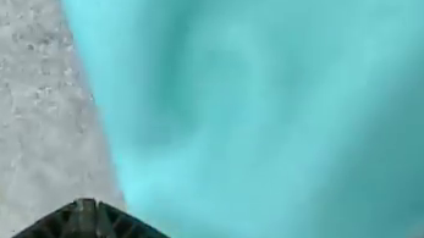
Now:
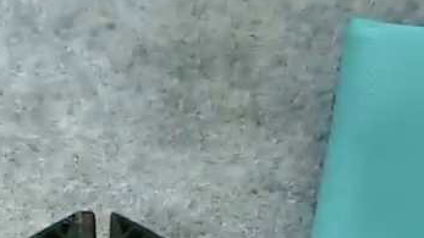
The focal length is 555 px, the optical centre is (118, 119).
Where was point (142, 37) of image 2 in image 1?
out of view
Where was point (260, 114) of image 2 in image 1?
out of view
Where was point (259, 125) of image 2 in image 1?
out of view
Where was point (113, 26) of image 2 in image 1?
out of view
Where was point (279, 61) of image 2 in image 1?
out of view
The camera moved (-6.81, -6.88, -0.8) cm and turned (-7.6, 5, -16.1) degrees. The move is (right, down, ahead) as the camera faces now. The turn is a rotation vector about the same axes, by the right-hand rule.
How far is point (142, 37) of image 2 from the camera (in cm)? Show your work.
In image 1: out of view, so can't triangulate
Depth by eye ≈ 14.4 cm
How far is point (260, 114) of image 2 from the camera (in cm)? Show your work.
In image 1: out of view, so can't triangulate
Depth by eye ≈ 15.1 cm
